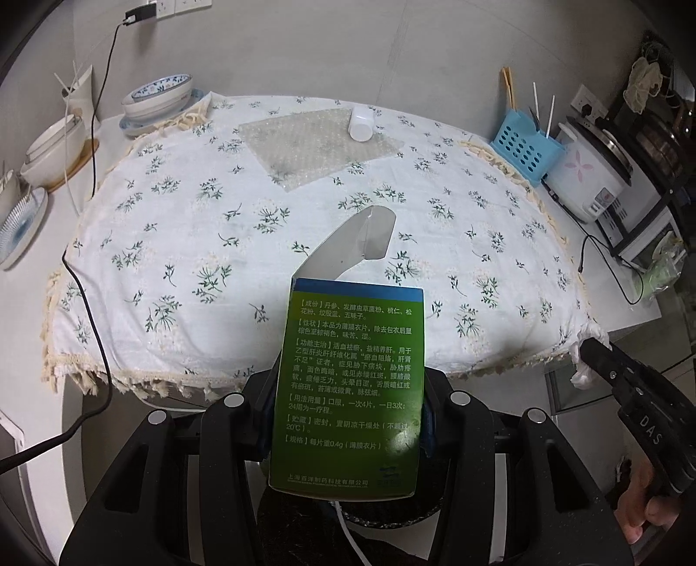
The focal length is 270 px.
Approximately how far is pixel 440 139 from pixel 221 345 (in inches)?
21.87

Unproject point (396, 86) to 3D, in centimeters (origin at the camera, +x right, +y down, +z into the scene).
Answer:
(11.2, -44.3, 46.6)

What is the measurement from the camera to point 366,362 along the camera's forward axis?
82 millimetres

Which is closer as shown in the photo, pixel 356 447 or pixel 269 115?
pixel 356 447

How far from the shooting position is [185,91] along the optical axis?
329 mm

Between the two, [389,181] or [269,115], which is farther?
[269,115]

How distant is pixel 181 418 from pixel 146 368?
0.623 ft

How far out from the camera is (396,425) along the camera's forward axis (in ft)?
0.243

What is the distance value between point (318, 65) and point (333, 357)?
59.0 centimetres

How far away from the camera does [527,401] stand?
1.103 meters

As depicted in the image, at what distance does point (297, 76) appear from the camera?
1.425 ft

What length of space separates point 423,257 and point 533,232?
10.64 inches

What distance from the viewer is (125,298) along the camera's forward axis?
0.207 meters

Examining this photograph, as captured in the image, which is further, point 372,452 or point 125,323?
point 125,323

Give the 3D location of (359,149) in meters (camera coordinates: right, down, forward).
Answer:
(0.022, -0.220, 0.392)

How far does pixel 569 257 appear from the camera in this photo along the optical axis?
38.6cm

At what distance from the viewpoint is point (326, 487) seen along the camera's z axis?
0.064m

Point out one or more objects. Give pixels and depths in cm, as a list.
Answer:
- green medicine box (348, 387): 7.8 cm
